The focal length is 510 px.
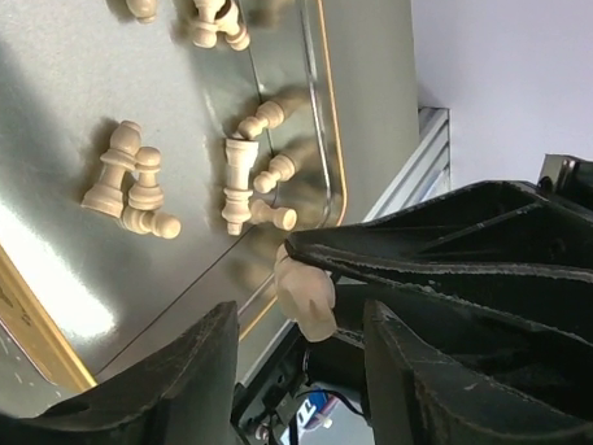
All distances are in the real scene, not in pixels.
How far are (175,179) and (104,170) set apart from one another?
0.159ft

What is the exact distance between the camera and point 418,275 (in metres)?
0.144

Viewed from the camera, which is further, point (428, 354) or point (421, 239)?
point (421, 239)

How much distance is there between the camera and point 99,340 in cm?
24.7

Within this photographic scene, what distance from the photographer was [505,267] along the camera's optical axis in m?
0.134

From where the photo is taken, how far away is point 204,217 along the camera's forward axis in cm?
29.0

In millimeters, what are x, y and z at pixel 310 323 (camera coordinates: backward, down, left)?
(-142, 29, -4)

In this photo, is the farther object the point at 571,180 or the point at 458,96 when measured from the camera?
the point at 458,96

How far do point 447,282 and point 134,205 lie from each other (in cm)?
15.3

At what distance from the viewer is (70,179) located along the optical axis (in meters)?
0.218

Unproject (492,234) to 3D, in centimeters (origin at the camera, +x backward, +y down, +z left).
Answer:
(-16.0, 0.4, -6.2)

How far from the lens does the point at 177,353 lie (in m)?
0.101

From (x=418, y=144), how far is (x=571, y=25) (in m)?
0.171

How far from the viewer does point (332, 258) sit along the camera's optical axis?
0.509 ft

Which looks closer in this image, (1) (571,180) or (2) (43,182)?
(1) (571,180)

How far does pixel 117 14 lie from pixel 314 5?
9.2 centimetres

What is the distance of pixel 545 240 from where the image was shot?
0.155m

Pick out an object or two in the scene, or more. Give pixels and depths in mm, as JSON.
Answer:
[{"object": "metal tray", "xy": [18, 105], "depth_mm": 193}]
